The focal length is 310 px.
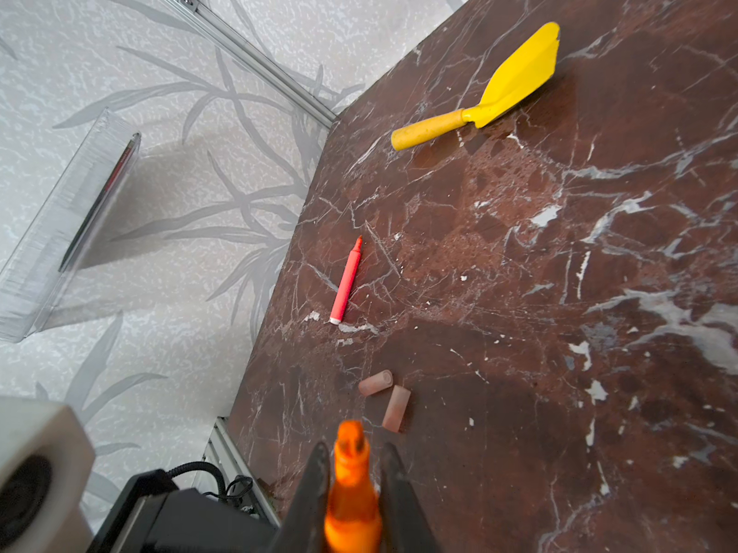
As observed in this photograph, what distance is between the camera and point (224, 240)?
673 millimetres

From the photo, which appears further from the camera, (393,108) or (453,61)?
(393,108)

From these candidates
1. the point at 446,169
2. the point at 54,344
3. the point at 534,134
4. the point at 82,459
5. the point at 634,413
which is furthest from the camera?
the point at 54,344

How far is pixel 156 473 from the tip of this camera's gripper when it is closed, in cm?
10.6

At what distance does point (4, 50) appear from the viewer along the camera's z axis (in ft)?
1.56

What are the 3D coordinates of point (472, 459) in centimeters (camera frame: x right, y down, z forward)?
(7.3, 12.3, 22.7)

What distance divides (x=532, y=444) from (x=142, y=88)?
2.644 feet

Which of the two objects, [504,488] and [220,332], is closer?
[504,488]

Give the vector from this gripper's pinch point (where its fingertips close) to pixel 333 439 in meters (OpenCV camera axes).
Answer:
(-0.034, 0.120, 0.252)

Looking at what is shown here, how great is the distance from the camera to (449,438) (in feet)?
0.80

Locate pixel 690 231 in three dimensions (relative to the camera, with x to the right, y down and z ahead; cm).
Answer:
(17.8, -2.4, 18.6)

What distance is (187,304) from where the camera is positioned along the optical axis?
2.053 ft

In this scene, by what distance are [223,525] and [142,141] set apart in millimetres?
700

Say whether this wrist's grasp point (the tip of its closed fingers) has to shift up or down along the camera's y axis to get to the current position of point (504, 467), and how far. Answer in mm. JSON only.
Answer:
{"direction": "down", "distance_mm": 66}

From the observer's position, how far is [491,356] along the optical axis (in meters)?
0.24

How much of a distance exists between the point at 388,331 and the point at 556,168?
20.5 centimetres

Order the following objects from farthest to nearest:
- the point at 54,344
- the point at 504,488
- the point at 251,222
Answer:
the point at 251,222, the point at 54,344, the point at 504,488

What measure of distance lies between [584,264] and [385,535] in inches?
8.61

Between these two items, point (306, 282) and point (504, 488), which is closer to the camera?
point (504, 488)

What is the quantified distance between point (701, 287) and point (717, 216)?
0.125 feet

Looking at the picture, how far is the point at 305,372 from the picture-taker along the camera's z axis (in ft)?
1.46

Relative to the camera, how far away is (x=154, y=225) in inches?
23.37

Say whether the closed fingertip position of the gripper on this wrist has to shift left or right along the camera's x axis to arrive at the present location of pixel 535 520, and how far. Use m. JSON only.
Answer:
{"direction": "right", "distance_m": 0.104}

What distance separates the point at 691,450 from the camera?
15.5 cm

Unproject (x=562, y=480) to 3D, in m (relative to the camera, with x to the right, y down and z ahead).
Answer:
(0.110, 0.110, 0.185)

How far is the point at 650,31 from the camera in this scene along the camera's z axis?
0.24 m

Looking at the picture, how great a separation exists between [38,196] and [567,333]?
2.508ft
